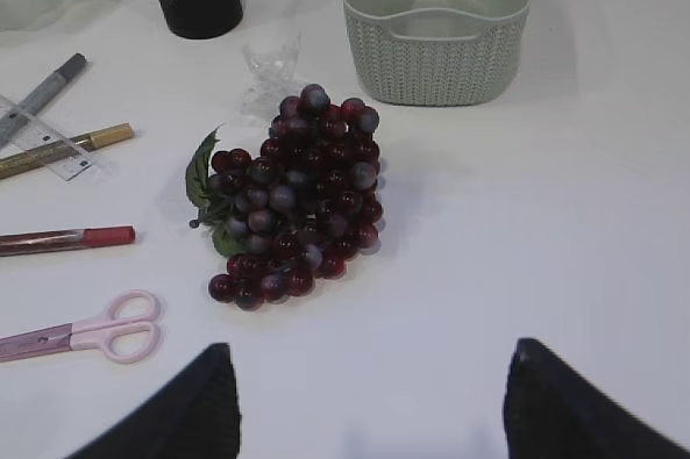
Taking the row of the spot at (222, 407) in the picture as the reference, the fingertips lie above it.
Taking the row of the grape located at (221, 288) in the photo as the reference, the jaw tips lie below it.
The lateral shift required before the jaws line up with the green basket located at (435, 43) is 59 millimeters to the right.
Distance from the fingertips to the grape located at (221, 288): 280 millimeters.
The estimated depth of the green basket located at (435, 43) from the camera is 445 millimeters.
